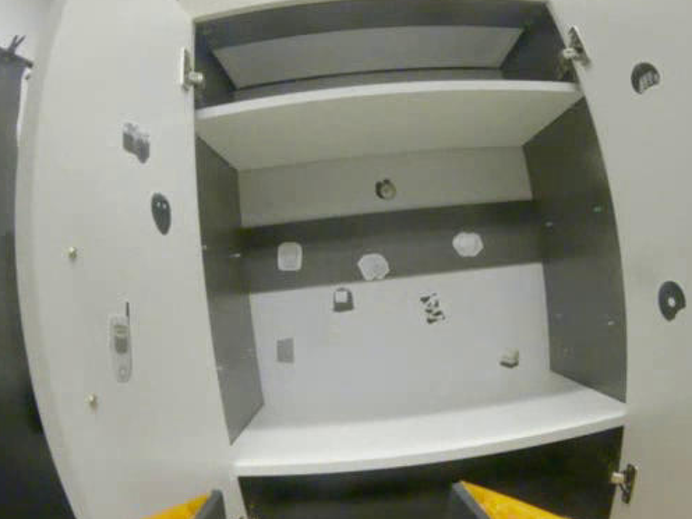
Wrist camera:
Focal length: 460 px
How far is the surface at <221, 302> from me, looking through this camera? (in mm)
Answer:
Looks like 543 mm.
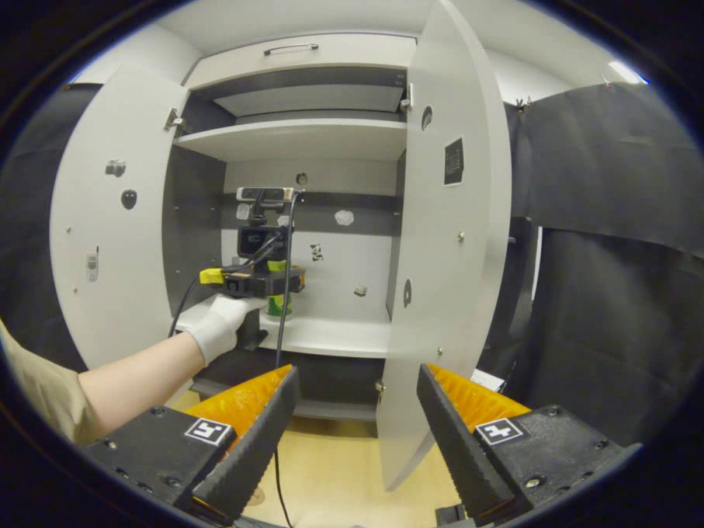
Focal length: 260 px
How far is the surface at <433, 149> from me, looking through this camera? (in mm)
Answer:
Looks like 225 mm.
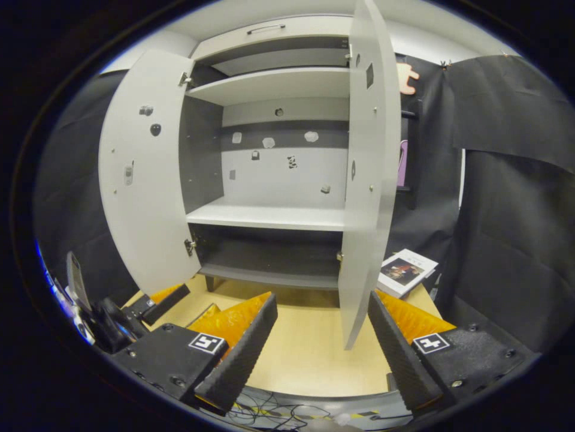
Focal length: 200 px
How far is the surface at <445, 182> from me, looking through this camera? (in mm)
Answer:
Looks like 756 mm.
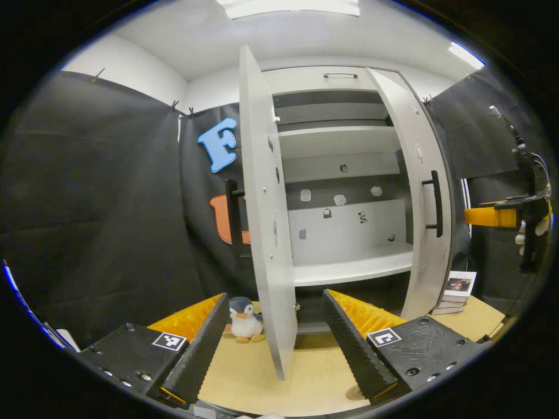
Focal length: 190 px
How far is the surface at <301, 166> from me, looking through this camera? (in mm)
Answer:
Looks like 728 mm.
